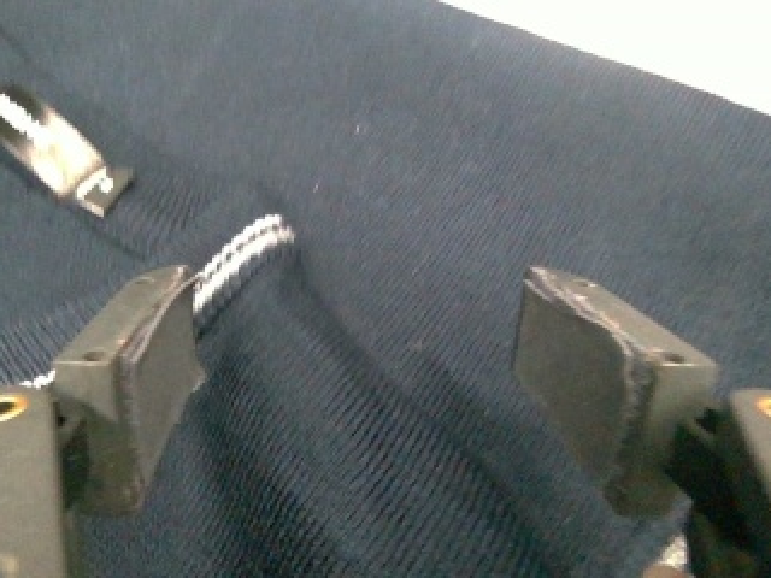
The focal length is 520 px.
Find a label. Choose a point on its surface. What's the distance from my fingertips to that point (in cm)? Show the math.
Where the fingertips would meet: pixel (355, 328), depth: about 11.2 cm
Label: pixel (46, 145), depth: about 14.3 cm
Forward = object depth - fingertip depth = 14.3 - 11.2 = 3.1 cm
Right of the fingertips: about -8.2 cm
Down from the fingertips: about -4.8 cm
Distance = sqrt(forward^2 + right^2 + down^2) = sqrt(3.1^2 + (-8.2)^2 + (-4.8)^2) = 10.0 cm
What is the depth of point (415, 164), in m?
0.146
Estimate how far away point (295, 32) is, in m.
0.173
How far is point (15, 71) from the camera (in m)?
0.173
